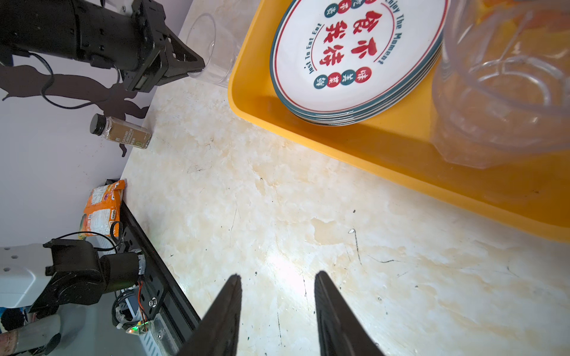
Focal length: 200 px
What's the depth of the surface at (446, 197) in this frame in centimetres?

Around 13.4 cm

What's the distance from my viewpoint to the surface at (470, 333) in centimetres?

Around 16.7 cm

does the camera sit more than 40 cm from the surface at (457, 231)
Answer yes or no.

No

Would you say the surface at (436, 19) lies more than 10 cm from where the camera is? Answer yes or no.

Yes

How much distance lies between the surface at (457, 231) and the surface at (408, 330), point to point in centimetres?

Around 9.7 cm

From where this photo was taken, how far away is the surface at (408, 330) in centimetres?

Around 18.6 cm

